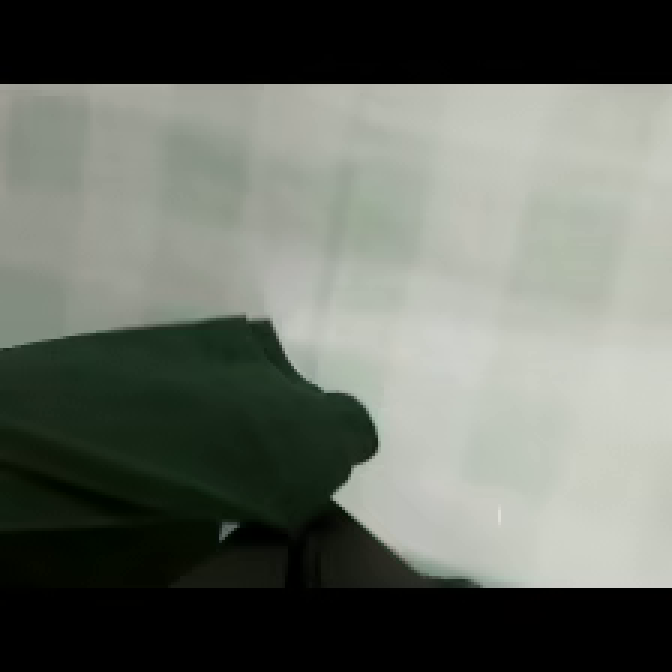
> Checking: how far is point (622, 286) from my camera right now? Tell me briefly.
27.6 cm.
> What's the camera depth reading for point (313, 289)? Tell me briefly.
Around 30.6 cm.
> How far are point (622, 286) and point (466, 208) from each other? Tell me briefly.
6.9 cm
> Estimate the real-world distance between point (37, 304) and point (283, 187). Tell me briefly.
Straight line: 13.6 cm.
> What's the z-distance of point (121, 292) from the camera? Tell me briefly.
Estimated at 32.8 cm.
> Judging from the image, how far is point (313, 289) from point (121, 292)? Tell me briefly.
My estimate is 9.4 cm.
> Depth to point (37, 304), please. Tell me briefly.
Somewhere near 34.0 cm.
> What's the range from the camera to point (466, 208)? Tell me briefly.
I'd say 28.6 cm.
